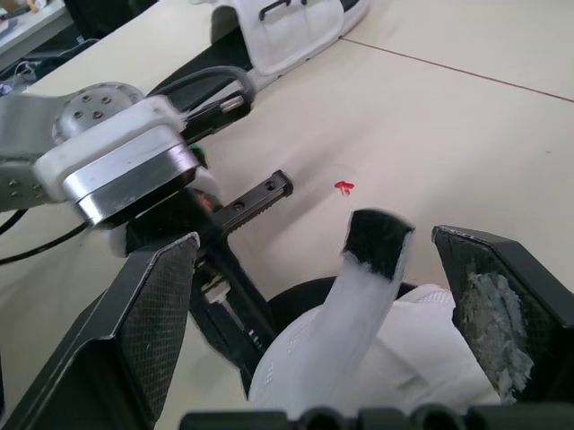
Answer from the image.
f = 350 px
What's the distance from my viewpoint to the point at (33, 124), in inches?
Roughly 7.4 in
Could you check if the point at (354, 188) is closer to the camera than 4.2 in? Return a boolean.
False
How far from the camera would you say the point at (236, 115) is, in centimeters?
Roughly 16.0 cm
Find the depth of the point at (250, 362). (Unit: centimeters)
Roughly 14.9 cm
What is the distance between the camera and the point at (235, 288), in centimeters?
Roughly 16.0 cm
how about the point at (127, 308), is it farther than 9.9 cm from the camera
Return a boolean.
False
